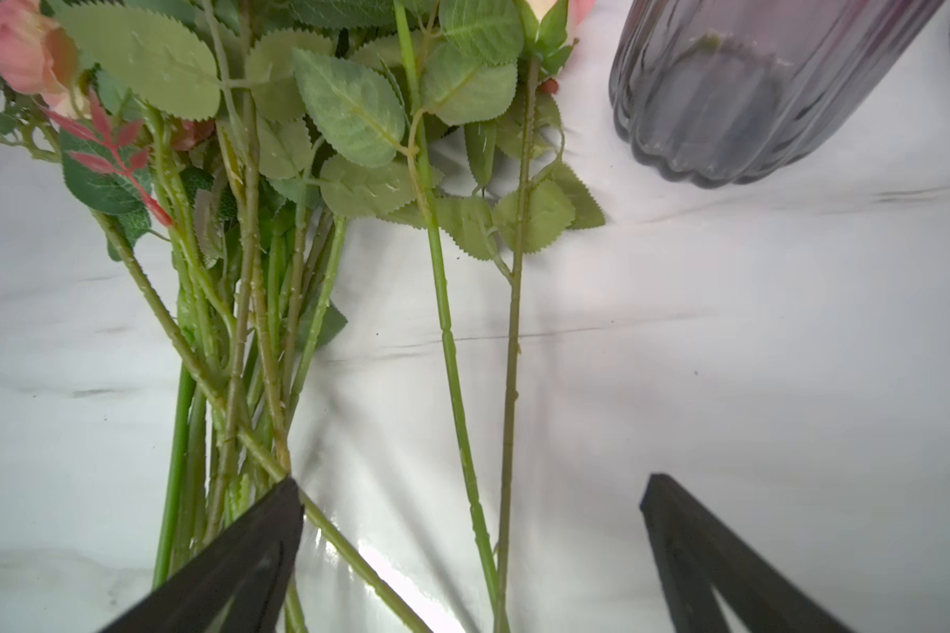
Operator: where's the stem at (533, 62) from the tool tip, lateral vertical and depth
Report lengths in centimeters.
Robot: Right 3.1 cm, then up 11.0 cm, then forward 15.3 cm.
